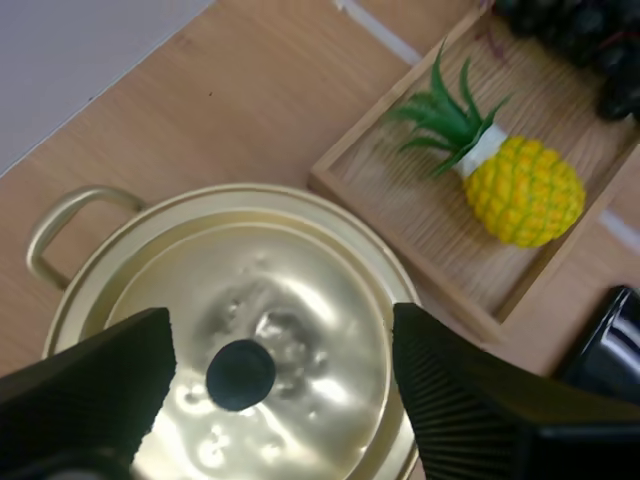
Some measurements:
Of pixel x=41, y=19 and the lid near x=300, y=300, which is a longer way from the camera?
pixel x=41, y=19
Give the depth of the knob near x=240, y=375 relative to the camera.
147 mm
Where along the depth axis is pixel x=470, y=273, counting from the camera?
260 mm
What distance separates pixel x=388, y=342 from the camera?
185 mm
Is distance camera to pixel x=143, y=52 smaller than 210 mm?
nope
